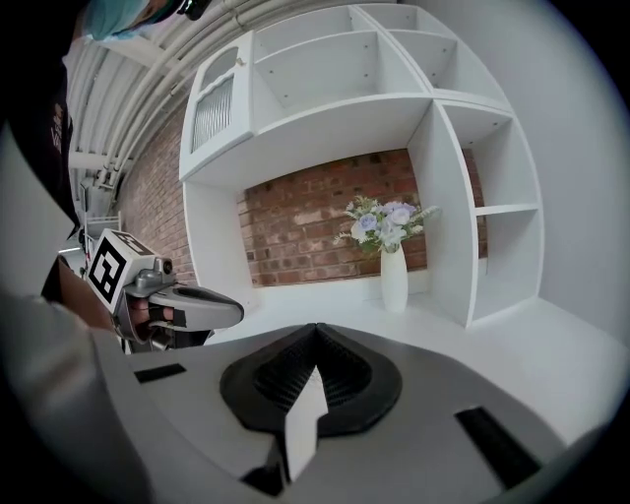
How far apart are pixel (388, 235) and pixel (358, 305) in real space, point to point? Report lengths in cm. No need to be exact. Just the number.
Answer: 28
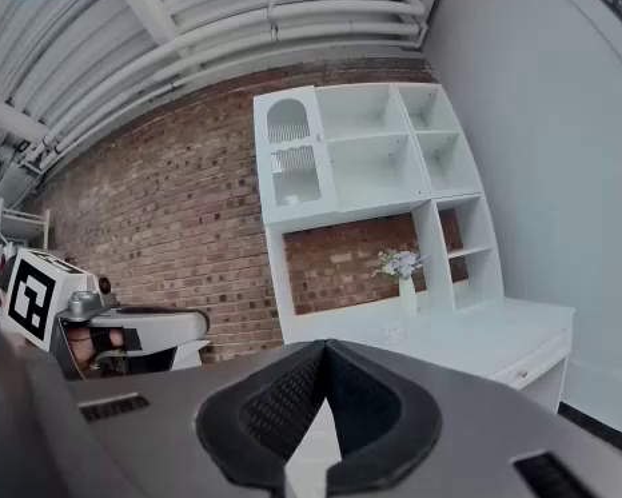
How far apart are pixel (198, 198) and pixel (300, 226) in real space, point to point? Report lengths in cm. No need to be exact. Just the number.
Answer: 76
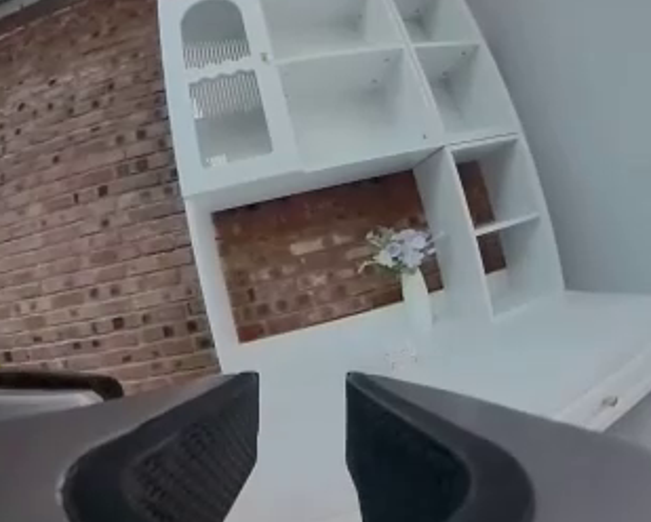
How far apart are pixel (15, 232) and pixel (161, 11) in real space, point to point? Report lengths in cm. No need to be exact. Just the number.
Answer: 101
